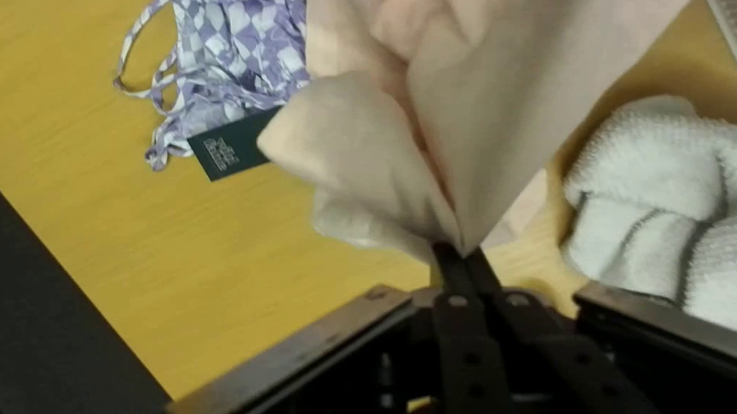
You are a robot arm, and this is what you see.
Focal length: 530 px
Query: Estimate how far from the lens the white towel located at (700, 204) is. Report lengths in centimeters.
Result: 33 centimeters
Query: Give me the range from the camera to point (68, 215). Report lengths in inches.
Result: 18 inches
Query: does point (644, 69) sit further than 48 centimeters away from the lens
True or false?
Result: false
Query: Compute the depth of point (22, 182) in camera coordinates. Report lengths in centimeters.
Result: 45 centimeters
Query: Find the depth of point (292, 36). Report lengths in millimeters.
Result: 318 millimeters
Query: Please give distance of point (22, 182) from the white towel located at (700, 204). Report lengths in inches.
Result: 20 inches
